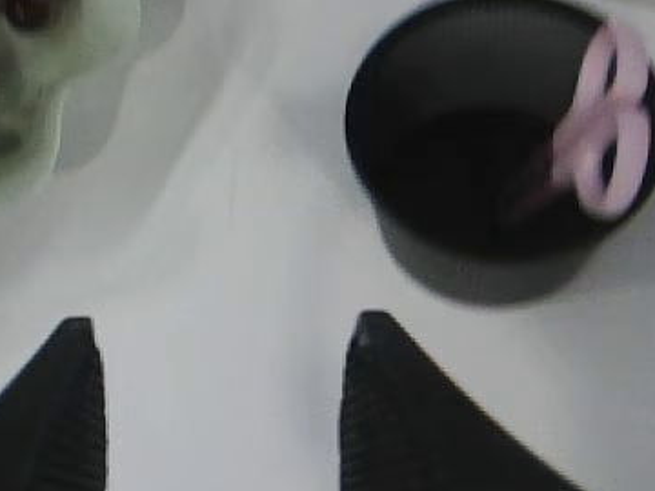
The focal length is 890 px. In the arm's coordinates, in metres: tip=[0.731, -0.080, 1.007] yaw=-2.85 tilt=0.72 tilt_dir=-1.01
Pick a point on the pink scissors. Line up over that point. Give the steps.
Pink scissors: at (606, 115)
Going straight down, the gripper lands at: (342, 371)
Error right in the picture: about 0.077 m
Error up in the picture: about 0.059 m
Picture right, in the arm's axes = (cos(yaw), sin(yaw)) = (cos(-2.85), sin(-2.85)) = (-0.958, -0.287)
Picture up, in the arm's axes = (-sin(yaw), cos(yaw)) = (0.287, -0.958)
Move = error right * picture right + error up * picture up = 0.077 * (-0.958, -0.287) + 0.059 * (0.287, -0.958) = (-0.057, -0.079) m
Goal = tip + move = (0.731, -0.080) + (-0.057, -0.079) = (0.674, -0.159) m
Length of the move = sqrt((-0.057)^2 + (-0.079)^2) = 0.097 m
Lined up already (within 0.02 m)? 0.097 >= 0.02, so no
